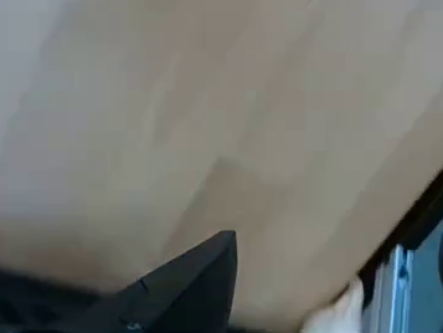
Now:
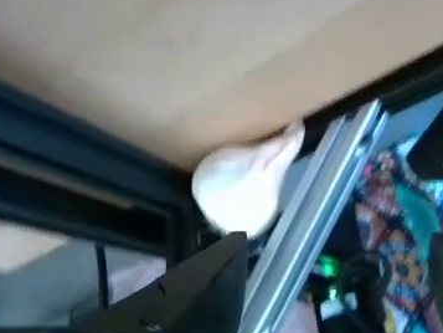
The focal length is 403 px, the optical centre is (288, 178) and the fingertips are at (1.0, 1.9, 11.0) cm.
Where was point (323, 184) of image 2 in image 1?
[386, 313]
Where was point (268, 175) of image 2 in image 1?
[348, 320]
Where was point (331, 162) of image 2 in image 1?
[386, 297]
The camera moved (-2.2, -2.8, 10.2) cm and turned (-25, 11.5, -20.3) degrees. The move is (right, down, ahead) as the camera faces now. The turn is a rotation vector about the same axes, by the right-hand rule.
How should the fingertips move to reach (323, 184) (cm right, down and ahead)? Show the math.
Match in image 1: (386, 313)
Lens distortion: small
Corrected for the turn = (386, 313) rotated by (25, -11.5, 20.3) degrees = (282, 144)
Parallax in x = 282 − 323 = -41 px
Pixels from centre = 282 − 288 = -6 px
Depth = (focal length × move right − pixels from centre × move ahead) ÷ parallax = (403 × (-2.2) − (-6) × 10.2) ÷ (-41) = (-886.6 − (-61.2)) ÷ (-41) = -825.4 ÷ (-41) = 20.1 cm
Right of the camera = (x − centre x) × depth ÷ focal length = (323 − 288) × 20.1 ÷ 403 = 1.7 cm
Down from the camera = (y − centre y) × depth ÷ focal length = (184 − 178) × 20.1 ÷ 403 = 0.3 cm
Offset = (right, down, depth) − fingertips = (1.7, 0.3, 20.1) − (1.0, 1.9, 11.0) = (0.7, -1.6, 9.1) cm
Would the fingertips close on that exact spot? no
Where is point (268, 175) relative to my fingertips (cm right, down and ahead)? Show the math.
Match in image 1: (348, 320)
Lens distortion: small
Corrected for the turn = (348, 320) rotated by (25, -11.5, 20.3) degrees = (246, 139)
Parallax in y = 139 − 175 = -36 px
Pixels from centre = 139 − 178 = -39 px
Depth = (focal length × move down − pixels from centre × move ahead) ÷ parallax = (403 × (-2.8) − (-39) × 10.2) ÷ (-36) = (-1128.4 − (-397.8)) ÷ (-36) = -730.6 ÷ (-36) = 20.3 cm
Right of the camera = (x − centre x) × depth ÷ focal length = (268 − 288) × 20.3 ÷ 403 = -1.0 cm
Down from the camera = (y − centre y) × depth ÷ focal length = (175 − 178) × 20.3 ÷ 403 = -0.2 cm
Offset = (right, down, depth) − fingertips = (-1.0, -0.2, 20.3) − (1.0, 1.9, 11.0) = (-2.0, -2.1, 9.3) cm
Would the fingertips close on that exact spot? no
